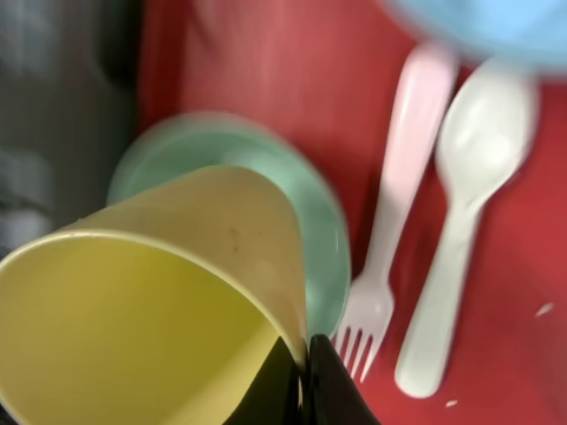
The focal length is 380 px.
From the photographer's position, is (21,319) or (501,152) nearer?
(21,319)

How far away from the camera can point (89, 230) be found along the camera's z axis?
75mm

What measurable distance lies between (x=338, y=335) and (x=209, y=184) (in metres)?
0.114

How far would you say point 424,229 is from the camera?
17.6cm

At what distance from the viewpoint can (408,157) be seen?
0.163 m

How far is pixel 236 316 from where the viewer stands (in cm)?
14.0

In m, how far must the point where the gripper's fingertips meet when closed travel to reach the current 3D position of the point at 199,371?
0.047

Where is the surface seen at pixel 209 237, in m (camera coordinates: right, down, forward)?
(-0.016, 0.006, 0.086)

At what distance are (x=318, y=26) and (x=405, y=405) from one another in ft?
0.643

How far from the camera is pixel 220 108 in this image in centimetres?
20.3

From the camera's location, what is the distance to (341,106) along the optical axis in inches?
7.01

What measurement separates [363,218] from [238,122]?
0.082 metres

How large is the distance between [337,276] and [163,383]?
8.1cm

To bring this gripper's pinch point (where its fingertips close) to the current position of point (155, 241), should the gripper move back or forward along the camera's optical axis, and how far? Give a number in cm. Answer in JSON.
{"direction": "back", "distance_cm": 1.9}

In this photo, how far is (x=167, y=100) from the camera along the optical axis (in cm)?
21.2

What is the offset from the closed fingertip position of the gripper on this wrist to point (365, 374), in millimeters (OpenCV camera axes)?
(39, 52, 107)

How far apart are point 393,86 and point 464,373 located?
142 mm

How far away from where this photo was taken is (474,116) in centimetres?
14.9

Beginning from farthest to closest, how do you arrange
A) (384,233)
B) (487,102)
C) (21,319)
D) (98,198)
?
(98,198) > (384,233) > (487,102) > (21,319)

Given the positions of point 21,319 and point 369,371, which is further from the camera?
point 369,371

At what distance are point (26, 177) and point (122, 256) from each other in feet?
0.330

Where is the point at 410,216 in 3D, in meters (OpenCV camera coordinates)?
(0.059, 0.002, 0.176)

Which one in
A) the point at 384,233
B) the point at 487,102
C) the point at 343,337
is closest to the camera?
the point at 487,102

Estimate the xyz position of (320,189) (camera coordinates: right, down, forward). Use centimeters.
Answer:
(1.7, -1.0, 17.0)

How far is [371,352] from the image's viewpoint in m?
0.195

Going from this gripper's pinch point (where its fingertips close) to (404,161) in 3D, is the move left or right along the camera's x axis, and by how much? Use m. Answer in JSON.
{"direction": "right", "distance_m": 0.048}

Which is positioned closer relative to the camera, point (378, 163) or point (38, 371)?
point (38, 371)
